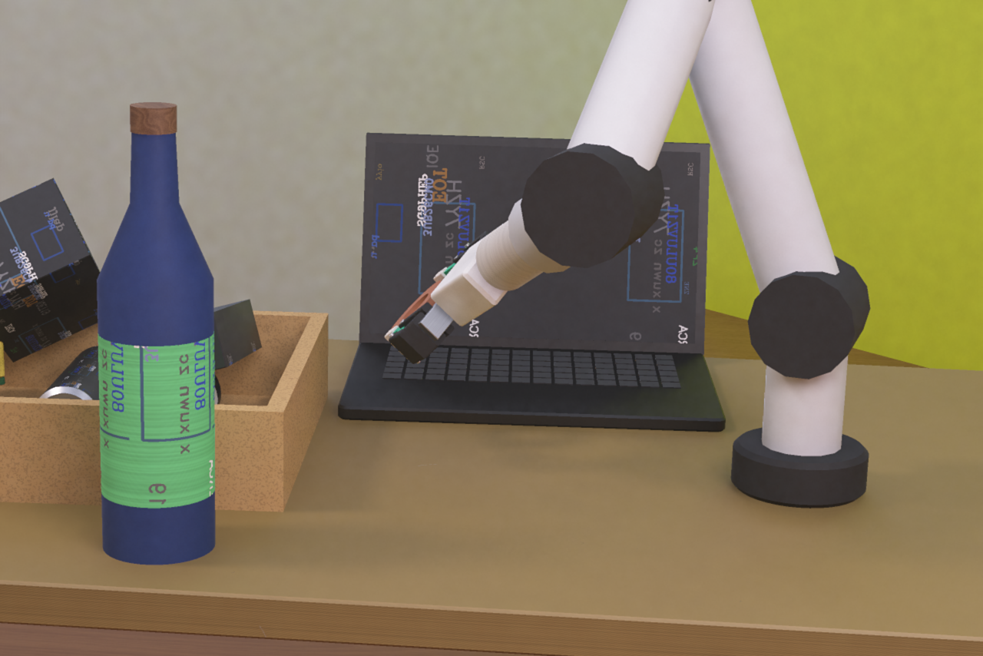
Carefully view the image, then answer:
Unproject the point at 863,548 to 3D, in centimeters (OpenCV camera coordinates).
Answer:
(26.1, 15.5, 134.6)

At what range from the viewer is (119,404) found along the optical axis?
1255 mm

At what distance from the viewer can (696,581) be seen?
4.186ft

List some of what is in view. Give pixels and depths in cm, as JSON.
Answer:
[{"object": "laptop", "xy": [546, 328], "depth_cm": 181.3}]

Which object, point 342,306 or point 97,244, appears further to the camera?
point 342,306

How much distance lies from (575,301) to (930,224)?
303.1 centimetres

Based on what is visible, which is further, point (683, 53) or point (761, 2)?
point (761, 2)

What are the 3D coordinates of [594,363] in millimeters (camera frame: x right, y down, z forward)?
(95, 33, 1764)

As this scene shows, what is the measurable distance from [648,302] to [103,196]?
2.657 metres

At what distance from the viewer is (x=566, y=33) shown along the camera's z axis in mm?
5066

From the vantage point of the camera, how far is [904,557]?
1.332m

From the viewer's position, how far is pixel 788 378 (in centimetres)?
142.6

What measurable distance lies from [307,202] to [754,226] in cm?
328.6

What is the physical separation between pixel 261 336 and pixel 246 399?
5.6 cm

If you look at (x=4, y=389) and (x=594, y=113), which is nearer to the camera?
(x=594, y=113)

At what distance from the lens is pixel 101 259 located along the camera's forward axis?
4287 mm

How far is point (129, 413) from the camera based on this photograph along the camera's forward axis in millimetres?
1253

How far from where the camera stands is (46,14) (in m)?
4.078
